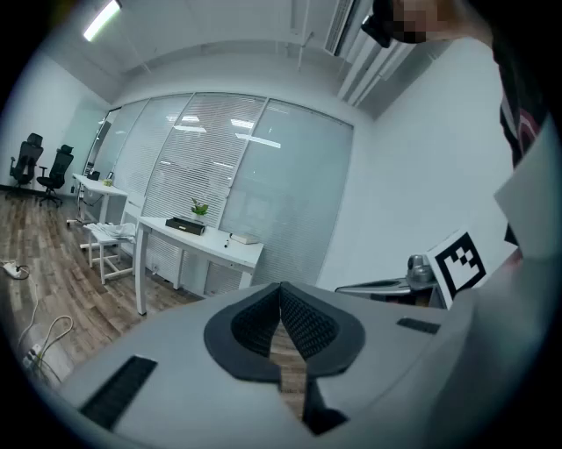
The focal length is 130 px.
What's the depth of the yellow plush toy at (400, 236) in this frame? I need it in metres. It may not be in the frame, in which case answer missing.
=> missing
How far away from the viewer does the point at (179, 203) sit? I need it in metres.
=> About 1.2 meters from the camera.
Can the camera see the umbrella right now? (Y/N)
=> N
